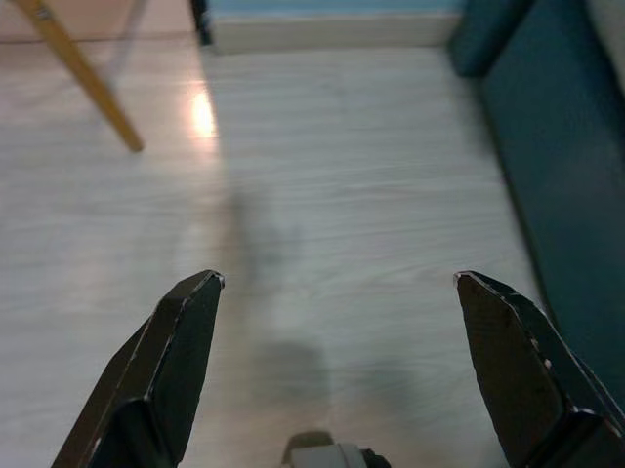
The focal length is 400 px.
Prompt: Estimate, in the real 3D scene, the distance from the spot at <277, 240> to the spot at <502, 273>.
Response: They're about 336 millimeters apart.

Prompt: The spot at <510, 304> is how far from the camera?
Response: Close to 84 millimeters.

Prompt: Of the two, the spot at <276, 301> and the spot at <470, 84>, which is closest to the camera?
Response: The spot at <276, 301>, it seems.

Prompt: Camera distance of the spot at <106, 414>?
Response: Approximately 62 millimeters.

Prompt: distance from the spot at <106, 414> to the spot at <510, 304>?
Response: Roughly 78 millimeters in a straight line.

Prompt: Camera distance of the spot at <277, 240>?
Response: That's 571 millimeters.

